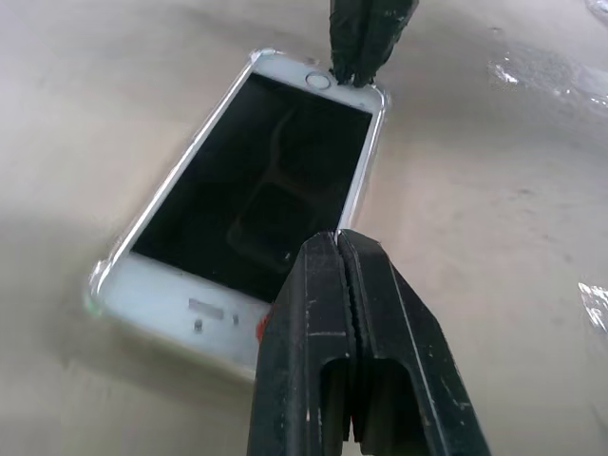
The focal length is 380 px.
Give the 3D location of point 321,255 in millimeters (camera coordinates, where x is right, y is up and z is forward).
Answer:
(4, -6, 82)

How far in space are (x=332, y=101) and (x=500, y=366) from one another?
104 mm

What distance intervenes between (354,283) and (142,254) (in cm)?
6.0

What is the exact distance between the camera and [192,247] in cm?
10.2

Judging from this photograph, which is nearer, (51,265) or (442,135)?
(51,265)

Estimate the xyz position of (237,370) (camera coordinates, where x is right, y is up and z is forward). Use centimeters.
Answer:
(-1.5, -3.3, 8.7)

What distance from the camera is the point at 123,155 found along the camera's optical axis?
0.395 ft

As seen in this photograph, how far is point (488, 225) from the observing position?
0.13 m

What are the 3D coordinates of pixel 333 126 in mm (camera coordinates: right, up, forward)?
(11, 37, 135)

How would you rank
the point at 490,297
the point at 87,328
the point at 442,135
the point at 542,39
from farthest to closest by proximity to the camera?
1. the point at 542,39
2. the point at 442,135
3. the point at 490,297
4. the point at 87,328

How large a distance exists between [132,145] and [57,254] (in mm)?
43

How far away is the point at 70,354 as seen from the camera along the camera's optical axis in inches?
3.38

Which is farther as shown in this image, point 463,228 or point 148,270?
point 463,228

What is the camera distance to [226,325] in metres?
0.09

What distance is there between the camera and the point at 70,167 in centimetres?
11.5

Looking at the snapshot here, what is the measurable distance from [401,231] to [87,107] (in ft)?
0.38

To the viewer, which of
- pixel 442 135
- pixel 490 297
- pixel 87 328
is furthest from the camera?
pixel 442 135

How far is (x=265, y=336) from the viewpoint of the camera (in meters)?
0.06

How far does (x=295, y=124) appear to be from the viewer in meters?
0.13

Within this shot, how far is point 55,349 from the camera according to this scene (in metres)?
0.09

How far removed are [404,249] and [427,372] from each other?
0.06 m

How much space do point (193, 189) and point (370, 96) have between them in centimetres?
7.9

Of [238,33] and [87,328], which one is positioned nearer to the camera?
[87,328]
